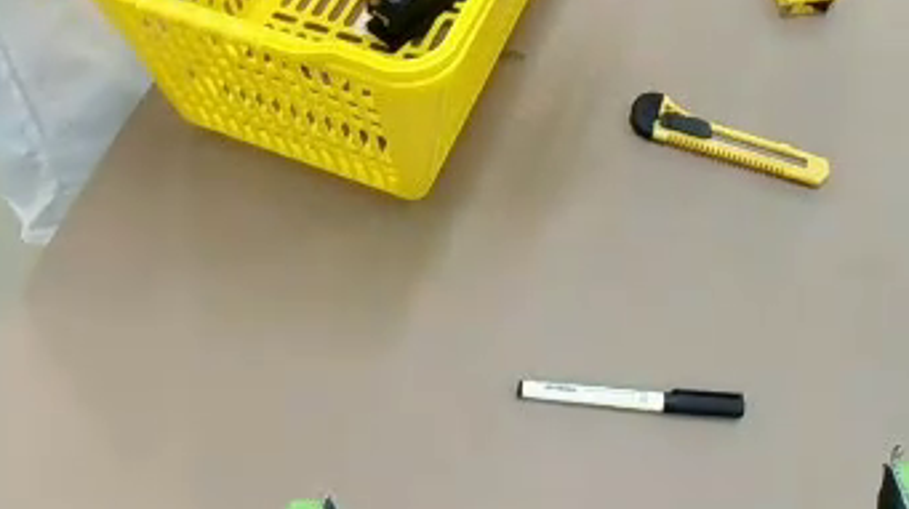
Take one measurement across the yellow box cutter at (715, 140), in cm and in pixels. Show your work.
Actual span ≈ 14.4 cm
Opposite edges: (632, 107), (822, 183)
Apparent span = √((822 − 632)² + (183 − 107)²) = 205 px
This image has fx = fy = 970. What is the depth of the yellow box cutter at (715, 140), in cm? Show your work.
Depth = focal length × actual span / apparent span = 970 × 14.4 / 205 = 68.1 cm
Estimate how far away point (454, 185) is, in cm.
64.4
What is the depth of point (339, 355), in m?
0.58
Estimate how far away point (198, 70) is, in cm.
54.6
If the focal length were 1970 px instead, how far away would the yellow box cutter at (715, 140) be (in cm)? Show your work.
Depth = focal length × actual span / apparent span = 1970 × 14.4 / 205 = 138.4 cm
